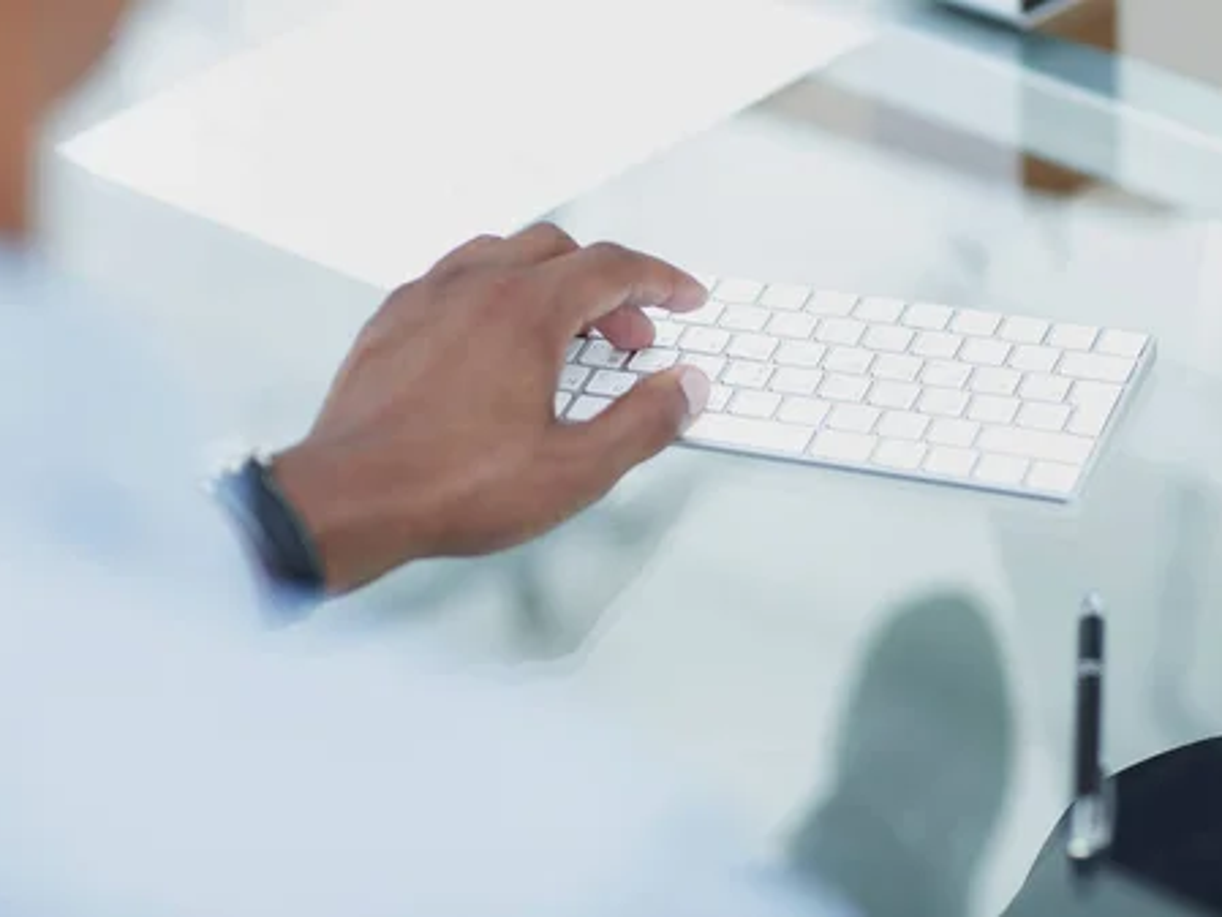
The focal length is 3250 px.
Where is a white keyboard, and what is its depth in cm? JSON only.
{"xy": [885, 387], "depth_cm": 136.0}
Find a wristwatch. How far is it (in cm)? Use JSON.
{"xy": [270, 526], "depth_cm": 128.7}
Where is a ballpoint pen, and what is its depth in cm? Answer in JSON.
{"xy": [1090, 744], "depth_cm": 121.1}
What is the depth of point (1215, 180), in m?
1.540
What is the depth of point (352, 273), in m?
1.535
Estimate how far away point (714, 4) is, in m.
1.740
